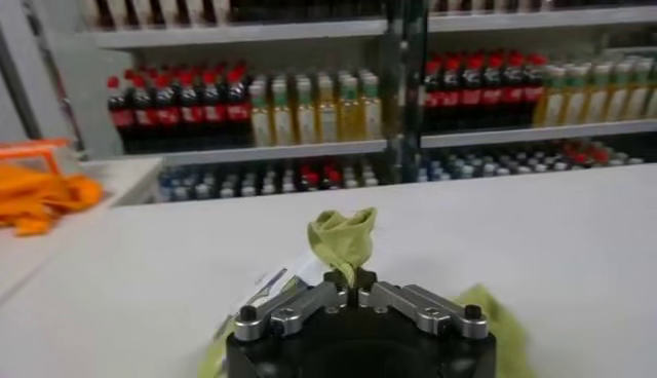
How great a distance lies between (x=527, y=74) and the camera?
1.088 meters

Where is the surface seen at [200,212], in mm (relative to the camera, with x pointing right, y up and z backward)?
(-219, -30, -579)

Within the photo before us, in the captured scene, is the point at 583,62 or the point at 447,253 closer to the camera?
the point at 447,253

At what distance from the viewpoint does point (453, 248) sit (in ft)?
1.504

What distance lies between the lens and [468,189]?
612mm

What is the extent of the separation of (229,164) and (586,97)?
1282 mm

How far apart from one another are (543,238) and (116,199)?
733 mm

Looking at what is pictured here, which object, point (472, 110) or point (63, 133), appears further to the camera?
point (63, 133)

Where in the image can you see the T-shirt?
[344,235]

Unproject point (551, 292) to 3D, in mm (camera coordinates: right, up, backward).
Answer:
(251, -110, -378)

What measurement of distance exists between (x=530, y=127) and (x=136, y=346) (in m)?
1.266

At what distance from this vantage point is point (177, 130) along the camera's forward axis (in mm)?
1064

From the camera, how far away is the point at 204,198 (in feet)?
3.746

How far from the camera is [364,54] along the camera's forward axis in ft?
4.173

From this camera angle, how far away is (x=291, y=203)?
0.592 m

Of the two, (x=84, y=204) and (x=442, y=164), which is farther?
(x=442, y=164)

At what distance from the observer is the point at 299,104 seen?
3.505 feet

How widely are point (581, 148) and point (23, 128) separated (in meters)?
2.416
